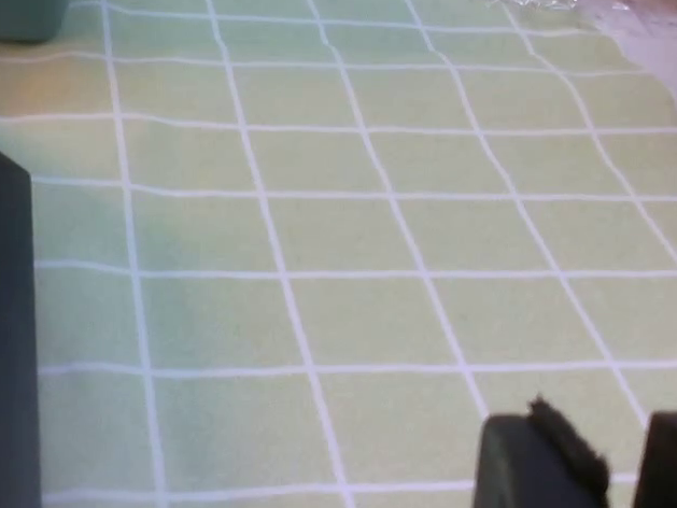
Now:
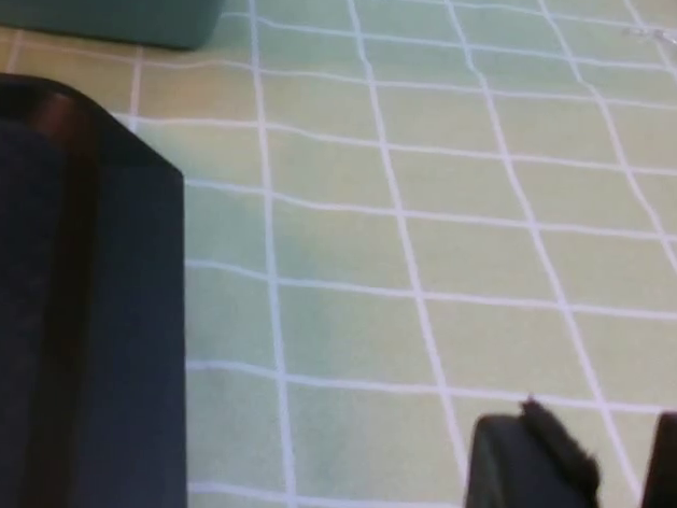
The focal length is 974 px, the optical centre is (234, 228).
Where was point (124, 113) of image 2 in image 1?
out of view
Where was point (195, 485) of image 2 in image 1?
[57, 496]
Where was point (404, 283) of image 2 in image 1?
[268, 265]
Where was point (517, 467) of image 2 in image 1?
on the gripper
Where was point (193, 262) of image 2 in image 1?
[49, 263]
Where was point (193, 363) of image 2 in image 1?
[50, 368]
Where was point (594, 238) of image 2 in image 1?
[452, 203]
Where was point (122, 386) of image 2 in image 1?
out of view
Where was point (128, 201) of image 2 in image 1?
out of view
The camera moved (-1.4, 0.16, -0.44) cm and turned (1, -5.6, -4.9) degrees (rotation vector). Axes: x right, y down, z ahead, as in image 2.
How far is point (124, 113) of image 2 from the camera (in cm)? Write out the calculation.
In image 1: out of view, so can't triangulate
Estimated depth ~ 34.6 cm
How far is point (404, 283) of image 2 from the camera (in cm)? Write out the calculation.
In image 1: (268, 265)
Lens distortion: small
Corrected for the turn = (268, 265) rotated by (-1, 5.6, 4.9) degrees = (360, 289)
Disparity in x = 360 - 404 = -44 px
Pixels from centre = 360 - 234 = 126 px
Depth = (focal length * move right - pixels from centre * move ahead) / disparity = (974 * (-1.4) - 126 * (-0.44)) / (-44) = (-1363.6 - (-55.44)) / (-44) = -1308.16 / (-44) = 29.7 cm
